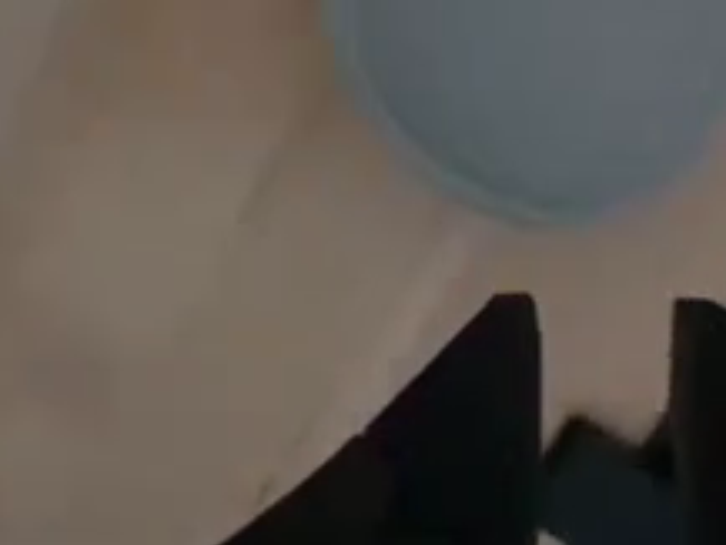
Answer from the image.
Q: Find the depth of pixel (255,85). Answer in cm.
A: 22.1 cm.
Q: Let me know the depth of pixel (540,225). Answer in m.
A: 0.234 m.
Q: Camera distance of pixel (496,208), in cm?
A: 23.2 cm.
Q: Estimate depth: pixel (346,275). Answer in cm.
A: 23.5 cm.
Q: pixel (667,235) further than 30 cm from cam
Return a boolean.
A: False
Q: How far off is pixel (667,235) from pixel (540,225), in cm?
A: 2.9 cm.
